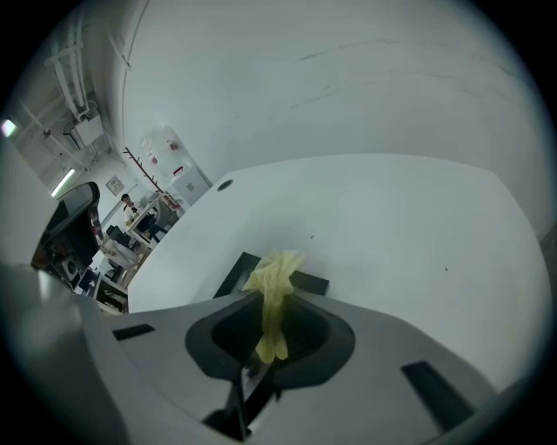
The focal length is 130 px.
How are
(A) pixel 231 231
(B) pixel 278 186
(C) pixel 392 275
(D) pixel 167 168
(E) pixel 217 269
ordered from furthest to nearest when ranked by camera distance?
(D) pixel 167 168, (B) pixel 278 186, (A) pixel 231 231, (E) pixel 217 269, (C) pixel 392 275

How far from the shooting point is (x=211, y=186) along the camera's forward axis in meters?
1.215

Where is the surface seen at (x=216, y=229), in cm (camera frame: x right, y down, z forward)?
(-13.1, 1.6, 27.4)

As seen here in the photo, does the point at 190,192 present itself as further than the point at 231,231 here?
Yes

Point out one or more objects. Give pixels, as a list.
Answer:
- yellow cloth [271,276]

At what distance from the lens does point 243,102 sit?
494 millimetres

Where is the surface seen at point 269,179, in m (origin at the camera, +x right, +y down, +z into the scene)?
(-0.018, -0.115, 0.339)

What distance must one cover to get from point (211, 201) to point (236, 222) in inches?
8.23

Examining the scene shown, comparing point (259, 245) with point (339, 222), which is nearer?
point (339, 222)

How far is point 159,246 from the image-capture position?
1.142 feet

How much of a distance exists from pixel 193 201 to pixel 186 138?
552 millimetres

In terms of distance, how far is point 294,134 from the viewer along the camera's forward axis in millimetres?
532

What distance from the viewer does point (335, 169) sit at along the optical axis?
25.7 centimetres

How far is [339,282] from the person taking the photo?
119 mm

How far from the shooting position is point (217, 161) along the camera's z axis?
0.897 meters

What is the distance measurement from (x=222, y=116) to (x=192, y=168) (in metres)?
0.657

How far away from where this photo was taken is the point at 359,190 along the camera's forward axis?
0.193 meters

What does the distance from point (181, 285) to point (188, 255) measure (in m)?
0.070
